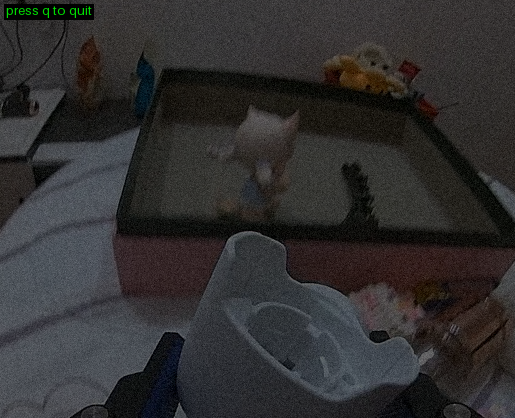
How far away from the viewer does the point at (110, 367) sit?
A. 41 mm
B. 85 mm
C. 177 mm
C.
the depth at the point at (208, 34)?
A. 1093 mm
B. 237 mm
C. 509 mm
A.
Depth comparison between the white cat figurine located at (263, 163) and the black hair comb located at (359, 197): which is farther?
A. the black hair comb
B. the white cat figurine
A.
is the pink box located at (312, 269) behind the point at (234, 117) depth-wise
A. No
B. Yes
A.
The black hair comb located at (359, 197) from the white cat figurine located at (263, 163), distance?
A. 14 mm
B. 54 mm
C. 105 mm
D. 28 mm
C.
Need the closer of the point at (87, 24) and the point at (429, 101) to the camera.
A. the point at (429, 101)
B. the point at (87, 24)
B.
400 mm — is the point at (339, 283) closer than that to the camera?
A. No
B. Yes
B.
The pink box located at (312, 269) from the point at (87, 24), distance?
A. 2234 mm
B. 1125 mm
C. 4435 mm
B.
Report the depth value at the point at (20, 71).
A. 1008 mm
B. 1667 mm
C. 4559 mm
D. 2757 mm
A.
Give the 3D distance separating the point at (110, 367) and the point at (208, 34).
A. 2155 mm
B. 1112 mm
B.
